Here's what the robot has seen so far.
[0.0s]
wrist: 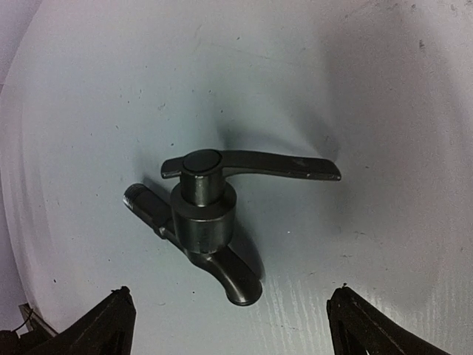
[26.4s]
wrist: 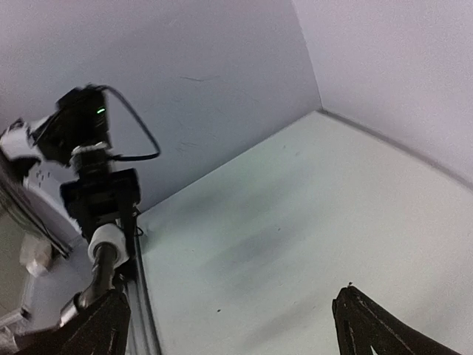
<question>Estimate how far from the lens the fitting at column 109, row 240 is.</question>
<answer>I'd say 23.9 cm.</answer>
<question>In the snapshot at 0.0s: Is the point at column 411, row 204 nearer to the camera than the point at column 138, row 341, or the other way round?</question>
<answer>Closer: the point at column 411, row 204</answer>
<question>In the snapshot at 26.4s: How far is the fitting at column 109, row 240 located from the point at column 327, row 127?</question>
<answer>Close to 62.0 cm.</answer>
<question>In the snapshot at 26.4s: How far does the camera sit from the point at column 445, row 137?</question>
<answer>Estimated at 43.9 cm.</answer>
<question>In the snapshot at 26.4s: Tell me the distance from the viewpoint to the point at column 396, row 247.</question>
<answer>35.7 cm, roughly.</answer>
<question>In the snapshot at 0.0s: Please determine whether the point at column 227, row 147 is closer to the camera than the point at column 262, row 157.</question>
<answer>No.</answer>
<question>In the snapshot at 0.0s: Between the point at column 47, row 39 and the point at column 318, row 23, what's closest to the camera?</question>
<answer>The point at column 318, row 23, I think.</answer>
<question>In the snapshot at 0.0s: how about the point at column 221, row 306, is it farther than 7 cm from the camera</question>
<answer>Yes.</answer>
